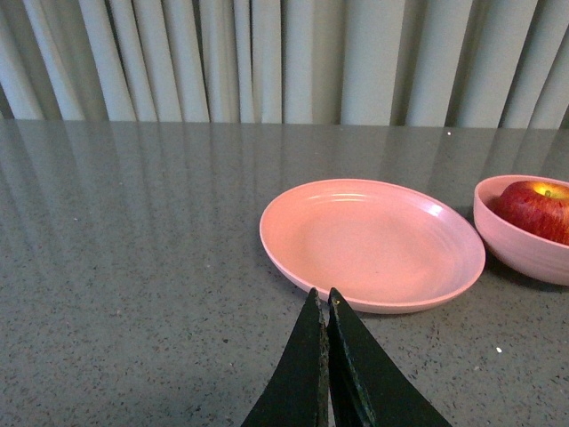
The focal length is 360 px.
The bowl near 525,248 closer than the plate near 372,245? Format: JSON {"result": true}
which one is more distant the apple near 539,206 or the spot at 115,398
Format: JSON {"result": "apple near 539,206"}
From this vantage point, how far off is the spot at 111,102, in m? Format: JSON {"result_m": 0.663}
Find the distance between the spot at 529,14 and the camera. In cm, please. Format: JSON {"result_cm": 56.9}
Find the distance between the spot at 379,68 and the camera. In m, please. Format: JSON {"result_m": 0.629}
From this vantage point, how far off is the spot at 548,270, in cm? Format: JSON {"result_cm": 26.4}
